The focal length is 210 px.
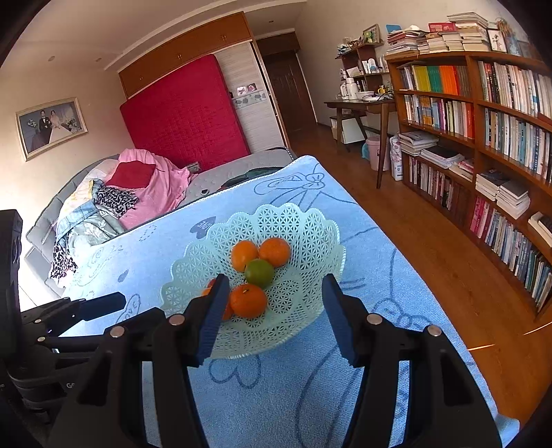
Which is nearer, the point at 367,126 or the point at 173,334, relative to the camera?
the point at 173,334

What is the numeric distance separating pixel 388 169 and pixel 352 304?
7.145 feet

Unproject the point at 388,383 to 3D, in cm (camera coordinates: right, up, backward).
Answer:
(3.5, -4.8, -4.4)

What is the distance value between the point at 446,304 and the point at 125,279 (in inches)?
47.30

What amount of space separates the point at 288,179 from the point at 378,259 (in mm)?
300

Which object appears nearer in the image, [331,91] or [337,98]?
[337,98]

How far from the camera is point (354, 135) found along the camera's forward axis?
2.51 meters

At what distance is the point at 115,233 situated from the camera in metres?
0.97

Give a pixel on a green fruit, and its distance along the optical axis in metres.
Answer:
[259,272], 0.233 metres

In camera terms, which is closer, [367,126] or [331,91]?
[367,126]

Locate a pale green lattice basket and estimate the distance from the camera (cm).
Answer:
(311,234), 25.8 cm

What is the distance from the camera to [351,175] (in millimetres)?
2029

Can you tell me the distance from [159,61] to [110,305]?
393.4 cm

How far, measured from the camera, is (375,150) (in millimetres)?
1866

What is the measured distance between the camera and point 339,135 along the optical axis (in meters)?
2.54

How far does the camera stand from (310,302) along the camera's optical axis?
7.99 inches

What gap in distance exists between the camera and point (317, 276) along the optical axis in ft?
0.73

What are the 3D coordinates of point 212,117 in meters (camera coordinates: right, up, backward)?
(-0.869, 1.557, -2.673)

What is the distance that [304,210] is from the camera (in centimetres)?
35.8
